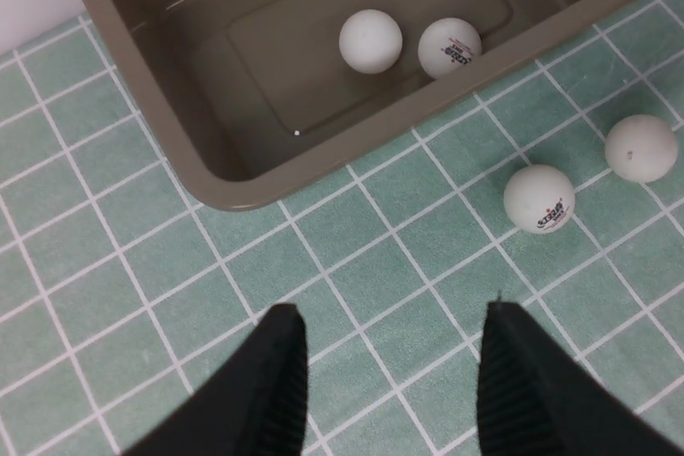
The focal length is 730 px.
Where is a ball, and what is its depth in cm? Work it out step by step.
Location: (540, 191)
Edge pixels: (504, 199), (574, 199)
Size in the image = 574 - 504 = 70 px
True size ≈ 3.9 cm
Distance = focal length · true size / size in the image = 730 · 3.9 / 70 = 40.7 cm
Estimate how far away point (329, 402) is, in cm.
40.3
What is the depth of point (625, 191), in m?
0.445
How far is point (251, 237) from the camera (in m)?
0.443
